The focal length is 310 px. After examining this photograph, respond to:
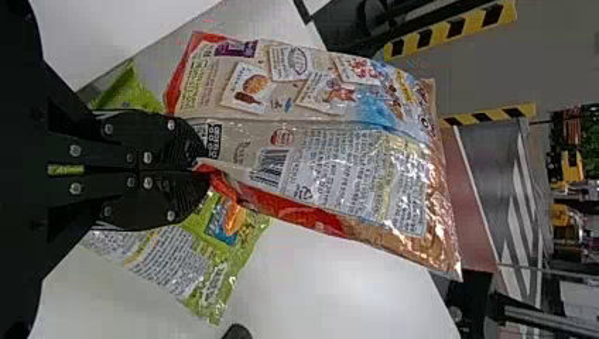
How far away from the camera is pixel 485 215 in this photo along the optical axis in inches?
155.35

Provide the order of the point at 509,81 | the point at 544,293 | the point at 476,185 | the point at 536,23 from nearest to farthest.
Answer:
the point at 536,23
the point at 509,81
the point at 476,185
the point at 544,293

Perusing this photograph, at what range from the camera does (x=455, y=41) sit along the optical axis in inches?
74.07

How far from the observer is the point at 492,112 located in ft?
6.635

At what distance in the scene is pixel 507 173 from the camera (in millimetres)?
5137

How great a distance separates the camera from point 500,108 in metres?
1.976

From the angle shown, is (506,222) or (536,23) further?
(506,222)

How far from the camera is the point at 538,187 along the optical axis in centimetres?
752.9

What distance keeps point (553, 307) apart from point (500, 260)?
16.813ft

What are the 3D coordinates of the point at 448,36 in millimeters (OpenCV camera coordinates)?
(882, -810, 1865)

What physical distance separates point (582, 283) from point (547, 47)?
8.982 m

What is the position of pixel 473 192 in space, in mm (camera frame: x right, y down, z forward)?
(2030, 295, 3653)

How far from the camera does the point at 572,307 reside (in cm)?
748.4

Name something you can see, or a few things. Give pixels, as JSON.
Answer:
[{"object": "barcode", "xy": [270, 167]}]

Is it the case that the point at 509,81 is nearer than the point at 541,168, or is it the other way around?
the point at 509,81

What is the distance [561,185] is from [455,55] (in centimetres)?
914.4

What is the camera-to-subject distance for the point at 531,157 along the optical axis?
7175mm

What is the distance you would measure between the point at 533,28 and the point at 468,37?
31.4 cm
